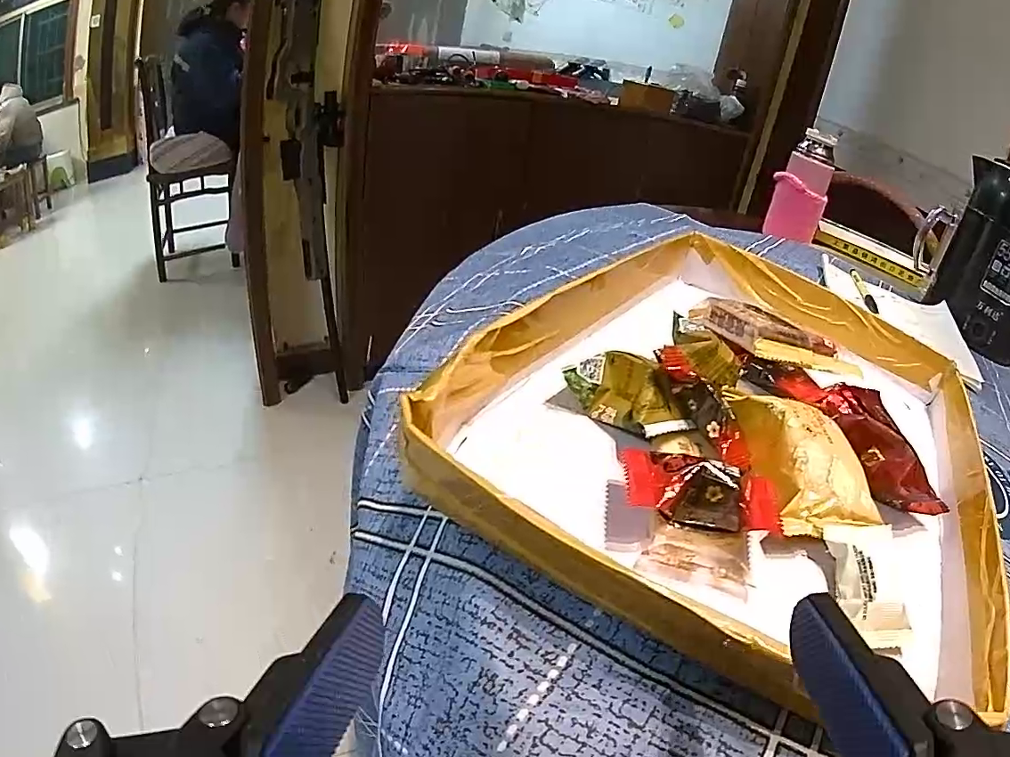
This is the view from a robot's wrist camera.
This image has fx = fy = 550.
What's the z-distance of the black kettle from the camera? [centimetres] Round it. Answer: About 46 cm
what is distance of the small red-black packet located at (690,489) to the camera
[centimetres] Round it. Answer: About 18 cm
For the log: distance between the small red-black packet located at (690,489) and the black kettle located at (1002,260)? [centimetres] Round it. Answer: About 57 cm
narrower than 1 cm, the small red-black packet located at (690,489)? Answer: Nope
